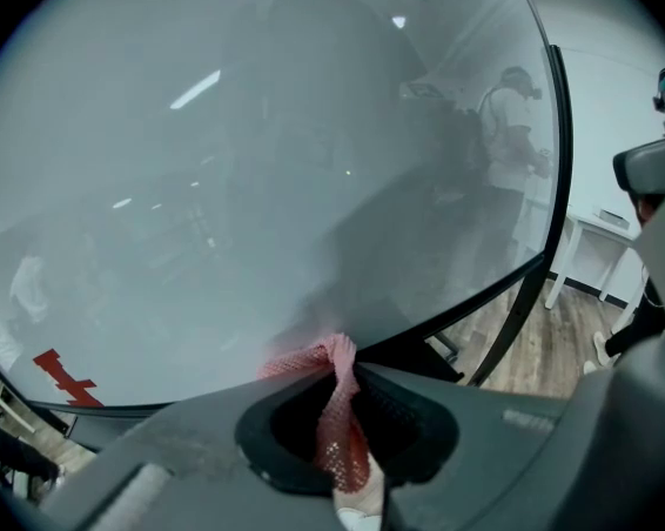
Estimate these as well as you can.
Of the surface at (x=185, y=274) and the surface at (x=490, y=222), the more distant from the viewpoint is the surface at (x=490, y=222).
Of the surface at (x=462, y=334) and the surface at (x=462, y=249), the more distant from the viewpoint is the surface at (x=462, y=334).
Of the surface at (x=373, y=143) and the surface at (x=423, y=224), the more distant from the viewpoint is the surface at (x=423, y=224).
